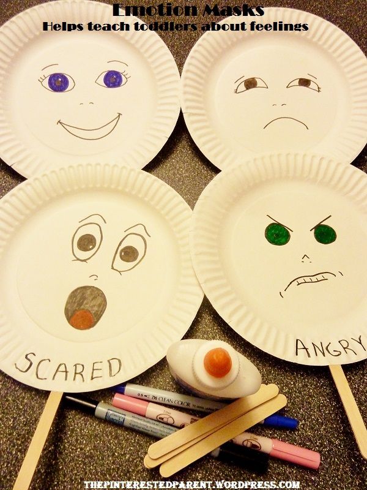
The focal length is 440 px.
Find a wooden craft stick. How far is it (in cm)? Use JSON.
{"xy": [211, 422], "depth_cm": 31.5}
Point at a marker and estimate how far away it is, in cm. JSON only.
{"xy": [240, 439], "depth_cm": 31.7}
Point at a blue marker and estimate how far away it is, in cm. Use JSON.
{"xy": [190, 403], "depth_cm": 32.3}
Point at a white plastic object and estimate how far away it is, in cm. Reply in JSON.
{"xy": [207, 381], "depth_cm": 27.3}
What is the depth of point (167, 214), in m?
0.35
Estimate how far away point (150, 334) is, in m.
0.33
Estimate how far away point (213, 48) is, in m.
0.40
